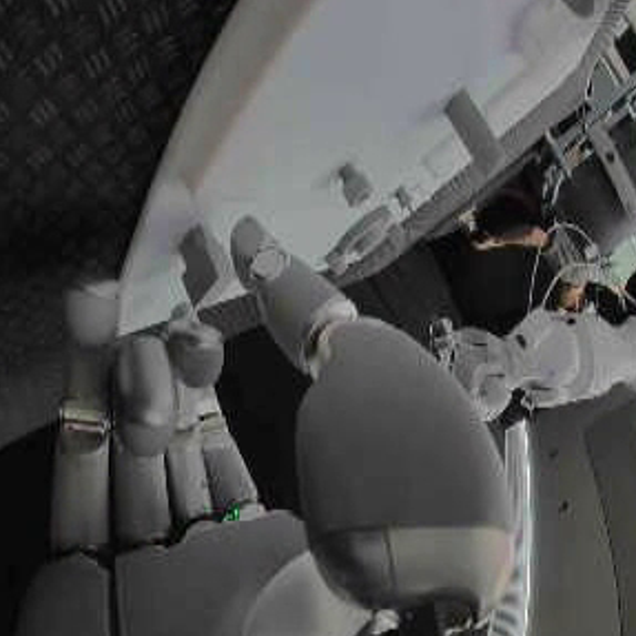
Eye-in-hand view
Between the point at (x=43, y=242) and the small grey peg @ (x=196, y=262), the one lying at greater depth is the small grey peg @ (x=196, y=262).
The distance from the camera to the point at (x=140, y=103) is 6 centimeters.
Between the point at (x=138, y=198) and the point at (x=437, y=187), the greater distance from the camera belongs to the point at (x=437, y=187).
